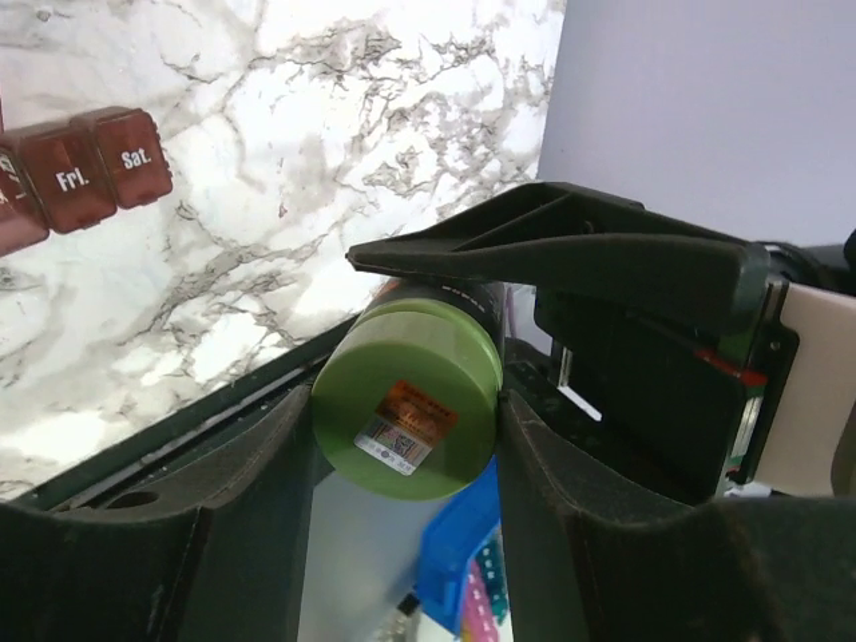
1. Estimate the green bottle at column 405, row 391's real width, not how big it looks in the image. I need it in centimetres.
4.5cm.
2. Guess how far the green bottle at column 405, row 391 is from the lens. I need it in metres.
0.127m.
